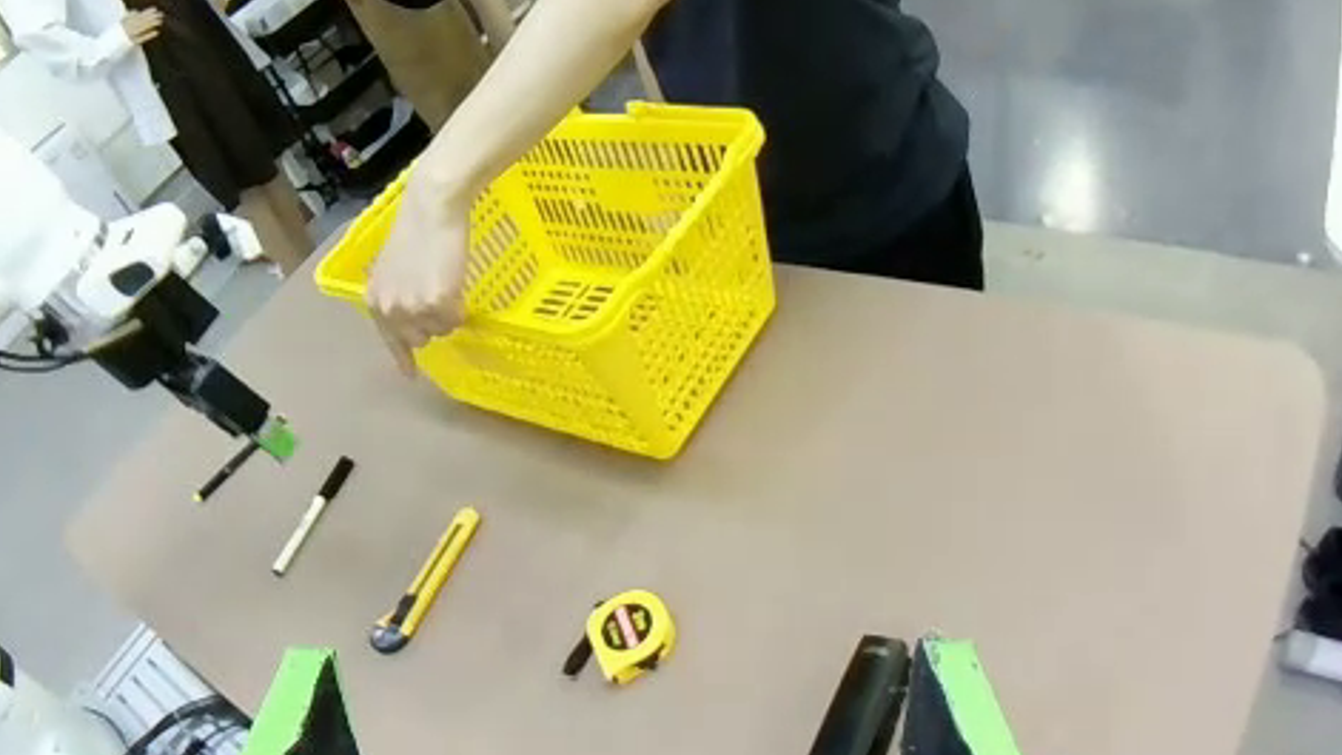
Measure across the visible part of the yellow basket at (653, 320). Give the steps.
True size ≈ 28.4 cm
Opposite edges: (559, 428), (680, 109)
Size in pixels = √((680 − 559)² + (428 − 109)²) = 341 px
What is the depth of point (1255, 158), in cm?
206.4
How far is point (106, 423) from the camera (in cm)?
310.1
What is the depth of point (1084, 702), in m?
0.553
